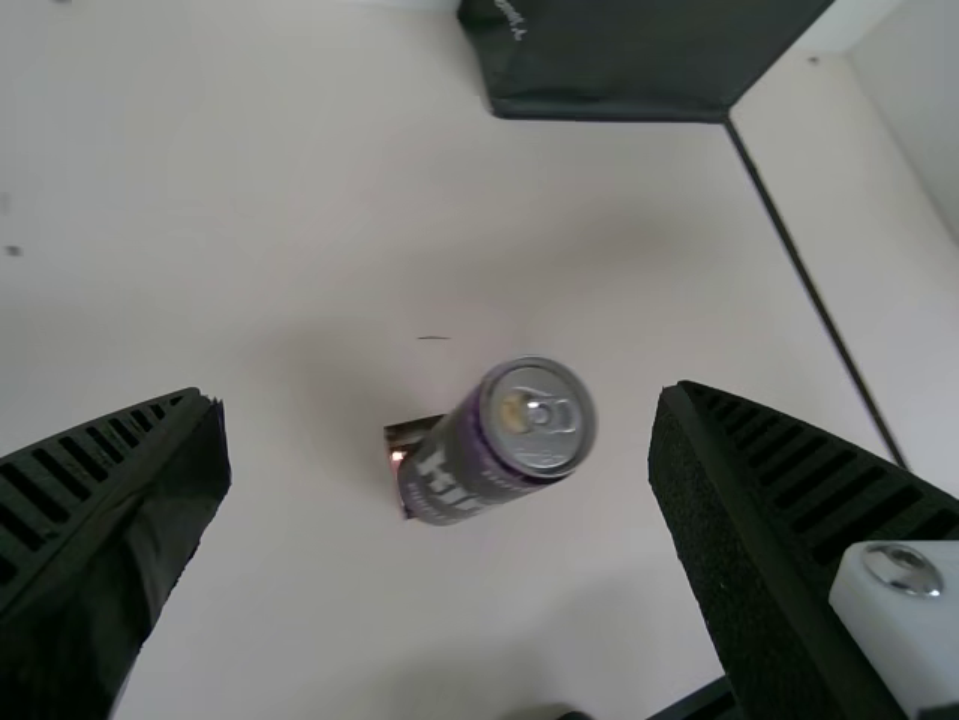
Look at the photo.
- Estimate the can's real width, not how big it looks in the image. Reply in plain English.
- The can has a width of 2.0 in.
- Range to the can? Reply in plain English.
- Relative to the camera, the can sits at a depth of 9.7 in.
